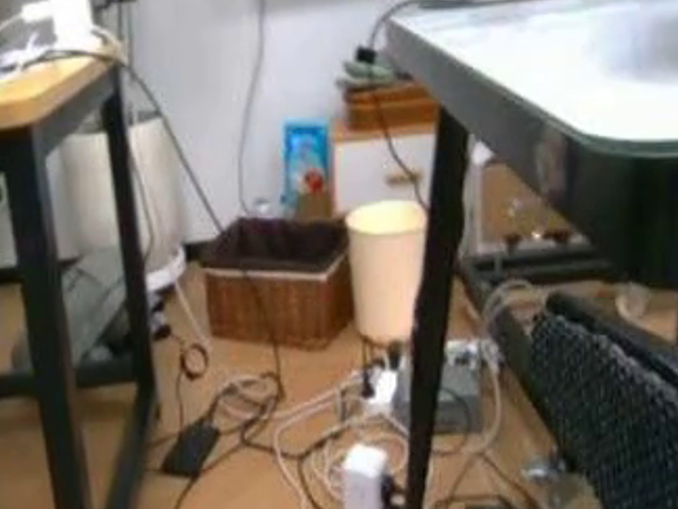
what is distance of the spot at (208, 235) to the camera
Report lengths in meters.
2.6
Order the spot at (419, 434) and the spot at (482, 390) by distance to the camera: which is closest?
spot at (419, 434)
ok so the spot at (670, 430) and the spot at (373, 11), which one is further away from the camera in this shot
spot at (373, 11)
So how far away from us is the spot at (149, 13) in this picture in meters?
2.5
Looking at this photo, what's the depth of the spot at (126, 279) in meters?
1.6
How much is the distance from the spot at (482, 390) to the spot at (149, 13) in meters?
1.6
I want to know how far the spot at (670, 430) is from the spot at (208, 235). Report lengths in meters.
2.6
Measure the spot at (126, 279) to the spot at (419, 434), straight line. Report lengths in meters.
0.9
